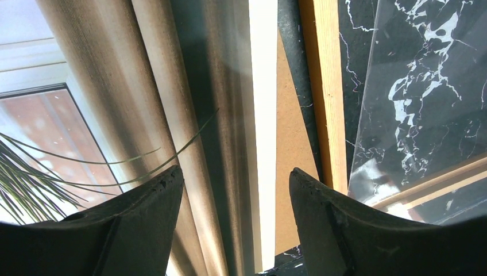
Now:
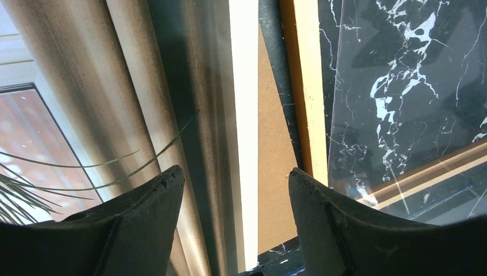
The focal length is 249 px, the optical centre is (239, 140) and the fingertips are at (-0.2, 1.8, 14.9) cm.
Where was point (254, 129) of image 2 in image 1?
[273, 127]
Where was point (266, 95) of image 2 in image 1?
[283, 94]
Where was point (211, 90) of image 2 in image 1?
[230, 89]
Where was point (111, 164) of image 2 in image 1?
[134, 161]
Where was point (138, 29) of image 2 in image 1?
[162, 30]
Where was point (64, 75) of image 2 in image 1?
[93, 75]
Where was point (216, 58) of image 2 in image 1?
[235, 58]
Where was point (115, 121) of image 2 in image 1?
[139, 119]
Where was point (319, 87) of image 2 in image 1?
[338, 85]
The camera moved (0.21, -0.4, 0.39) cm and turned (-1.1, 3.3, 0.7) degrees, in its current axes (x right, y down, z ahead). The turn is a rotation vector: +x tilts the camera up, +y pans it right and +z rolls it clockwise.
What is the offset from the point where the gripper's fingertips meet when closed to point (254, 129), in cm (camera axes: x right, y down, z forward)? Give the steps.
Match in image 1: (273, 127)
Lens distortion: small
Without the rotation = (273, 127) rotated by (1.1, -3.3, -0.7) degrees = (258, 122)
Shift in y = 122 − 129 = -7 px, too small to triangulate
Depth by eye ≈ 20.0 cm
Right of the camera = (x − centre x) × depth ÷ focal length = (254 − 239) × 20.0 ÷ 249 = 1.2 cm
Down from the camera = (y − centre y) × depth ÷ focal length = (129 − 140) × 20.0 ÷ 249 = -0.9 cm
From the fingertips = (right, down, depth) − fingertips = (1.2, -0.9, 20.0) − (-0.2, 1.8, 14.9) = (1.4, -2.7, 5.1) cm
Between the fingers? no
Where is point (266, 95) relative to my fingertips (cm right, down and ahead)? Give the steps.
Match in image 1: (283, 94)
Lens distortion: small
Without the rotation = (283, 94) rotated by (1.1, -3.3, -0.7) degrees = (268, 89)
Shift in y = 89 − 95 = -6 px, too small to triangulate
Depth by eye ≈ 18.5 cm
Right of the camera = (x − centre x) × depth ÷ focal length = (266 − 239) × 18.5 ÷ 249 = 2.0 cm
Down from the camera = (y − centre y) × depth ÷ focal length = (95 − 140) × 18.5 ÷ 249 = -3.3 cm
From the fingertips = (right, down, depth) − fingertips = (2.0, -3.3, 18.5) − (-0.2, 1.8, 14.9) = (2.2, -5.1, 3.6) cm
Between the fingers? no
